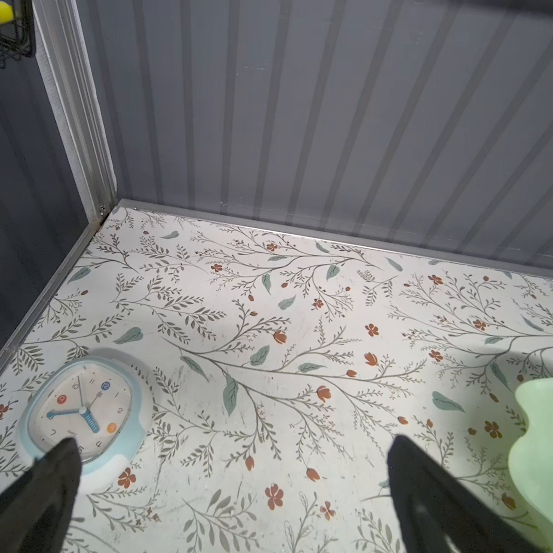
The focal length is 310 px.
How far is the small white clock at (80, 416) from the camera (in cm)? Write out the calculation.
True size ≈ 10.1 cm
Edges: (36, 392), (137, 449)
Size in the image = √((137 − 36)² + (449 − 392)²) = 116 px
Depth = focal length × true size ÷ size in the image = 310 × 10.1 ÷ 116 = 27.0 cm
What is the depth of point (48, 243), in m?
0.440
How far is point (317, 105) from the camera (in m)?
0.401
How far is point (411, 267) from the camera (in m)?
0.458
